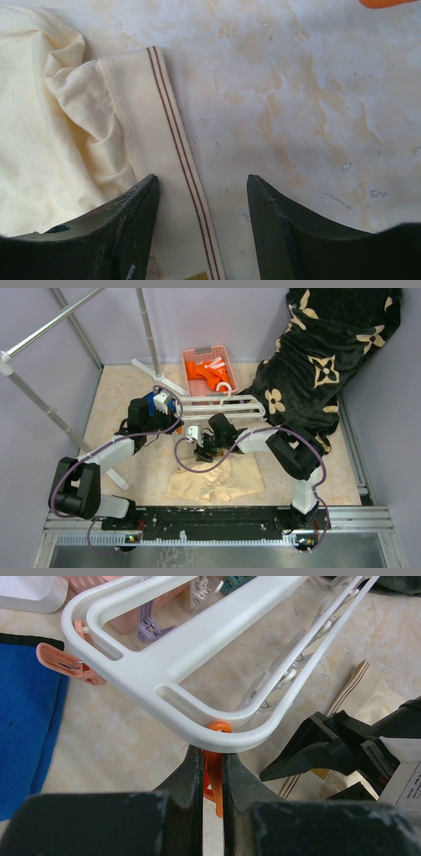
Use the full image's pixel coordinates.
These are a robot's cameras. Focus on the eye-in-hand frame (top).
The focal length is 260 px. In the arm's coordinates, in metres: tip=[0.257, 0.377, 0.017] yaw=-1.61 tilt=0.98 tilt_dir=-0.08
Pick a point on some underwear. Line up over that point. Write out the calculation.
Underwear: pixel (18, 131)
Going straight down, the gripper lands at: (204, 180)
Offset right in the picture ≈ -0.108 m
Offset up in the picture ≈ 0.028 m
Picture right, in the arm's axes = (cos(yaw), sin(yaw)) = (cos(-1.61), sin(-1.61)) = (-0.039, -0.999)
Picture up, in the arm's axes = (-sin(yaw), cos(yaw)) = (0.999, -0.039)
Move = offset right × picture right + offset up × picture up = -0.108 × (-0.039, -0.999) + 0.028 × (0.999, -0.039) = (0.032, 0.107) m
New position = tip + move = (0.257, 0.377) + (0.032, 0.107) = (0.289, 0.484) m
Distance to move = √(0.032² + 0.107²) = 0.112 m
Lined up to begin with (within 0.02 m)? 0.112 ≥ 0.02, so no
